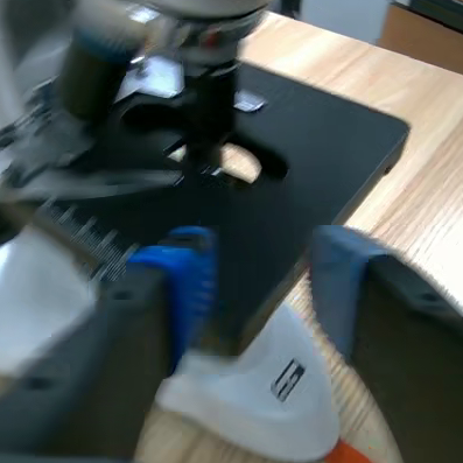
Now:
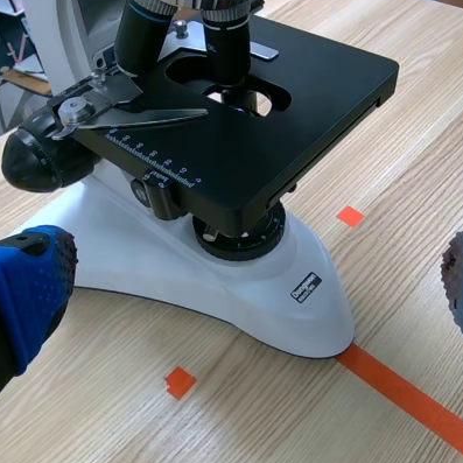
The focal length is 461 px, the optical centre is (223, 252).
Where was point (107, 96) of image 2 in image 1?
[42, 150]
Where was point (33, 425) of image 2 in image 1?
out of view
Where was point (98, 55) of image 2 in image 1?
[30, 93]
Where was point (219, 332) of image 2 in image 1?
[175, 432]
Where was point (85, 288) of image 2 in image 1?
[8, 373]
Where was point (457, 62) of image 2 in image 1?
[414, 112]
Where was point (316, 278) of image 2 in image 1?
[299, 367]
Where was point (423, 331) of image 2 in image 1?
hidden
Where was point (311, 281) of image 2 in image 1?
[294, 372]
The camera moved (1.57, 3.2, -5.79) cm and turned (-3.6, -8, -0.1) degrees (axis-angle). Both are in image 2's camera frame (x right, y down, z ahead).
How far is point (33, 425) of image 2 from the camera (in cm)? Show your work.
In image 1: out of view, so can't triangulate
Depth ≈ 33.0 cm
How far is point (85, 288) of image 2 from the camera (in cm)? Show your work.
In image 1: (8, 373)
Lens distortion: small
With the camera's turn undone = (8, 373) rotated by (3.6, 8, 0.1) degrees = (84, 337)
Shift in y = 337 - 288 = 49 px
Pixels from centre = 337 - 252 = 85 px
Depth = (focal length · move down - pixels from centre · move ahead) / shift = (461 · 3.2 - 85 · (-5.79)) / 49 = (1475.2 - (-492.15)) / 49 = 1967.35 / 49 = 40.1 cm
